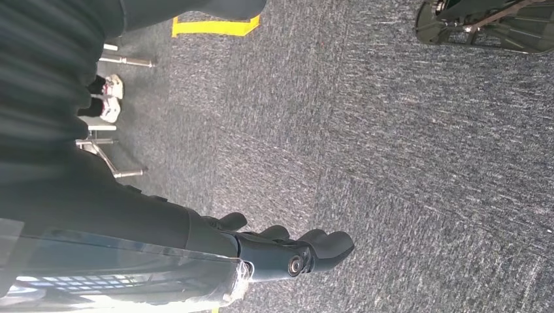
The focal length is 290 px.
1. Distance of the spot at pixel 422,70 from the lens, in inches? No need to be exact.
22
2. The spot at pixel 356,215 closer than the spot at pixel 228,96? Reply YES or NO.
YES
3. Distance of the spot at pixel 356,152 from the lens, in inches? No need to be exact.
27
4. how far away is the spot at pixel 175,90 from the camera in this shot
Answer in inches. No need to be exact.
53
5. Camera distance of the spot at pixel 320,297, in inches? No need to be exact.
30
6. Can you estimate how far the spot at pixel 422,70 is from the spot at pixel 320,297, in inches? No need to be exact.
24
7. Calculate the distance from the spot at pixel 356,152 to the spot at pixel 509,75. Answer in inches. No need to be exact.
12
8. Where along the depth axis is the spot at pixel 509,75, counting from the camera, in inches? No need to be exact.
18
